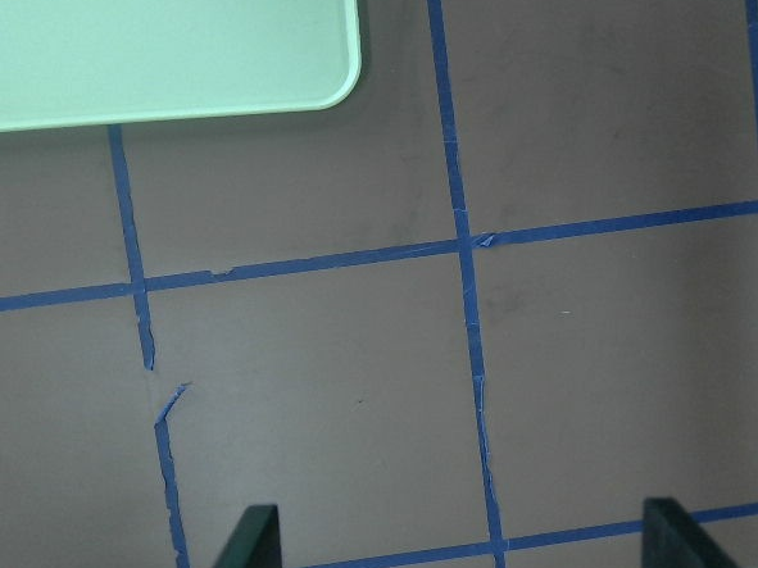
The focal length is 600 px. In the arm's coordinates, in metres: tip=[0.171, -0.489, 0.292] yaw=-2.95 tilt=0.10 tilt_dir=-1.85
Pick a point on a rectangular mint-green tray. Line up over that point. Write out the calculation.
Rectangular mint-green tray: pixel (86, 55)
Spot straight below the gripper: (415, 370)
Offset right in the picture ≈ -0.231 m
Offset up in the picture ≈ 0.233 m
Picture right, in the arm's axes = (cos(yaw), sin(yaw)) = (cos(-2.95), sin(-2.95)) = (-0.982, -0.190)
Picture up, in the arm's axes = (-sin(yaw), cos(yaw)) = (0.190, -0.982)
Move = offset right × picture right + offset up × picture up = -0.231 × (-0.982, -0.190) + 0.233 × (0.190, -0.982) = (0.271, -0.185) m
New position = tip + move = (0.171, -0.489) + (0.271, -0.185) = (0.442, -0.674) m
Distance to move = √(0.271² + (-0.185)²) = 0.328 m
Lined up before the move (within 0.02 m)? 0.328 ≥ 0.02, so no
